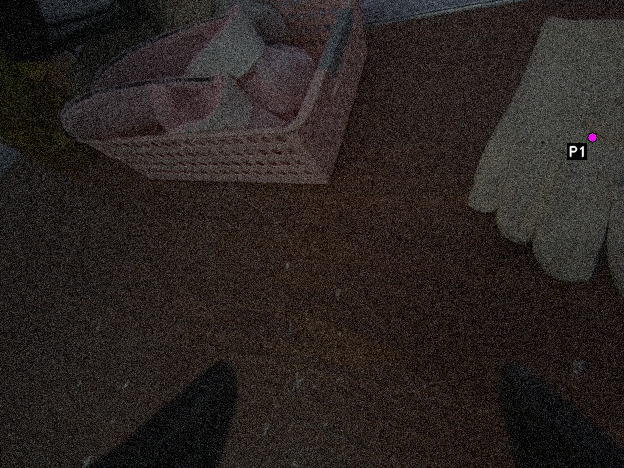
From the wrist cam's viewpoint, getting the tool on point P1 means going up.
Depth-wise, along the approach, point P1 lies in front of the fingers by 172 mm.
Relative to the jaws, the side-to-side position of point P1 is 191 mm right.
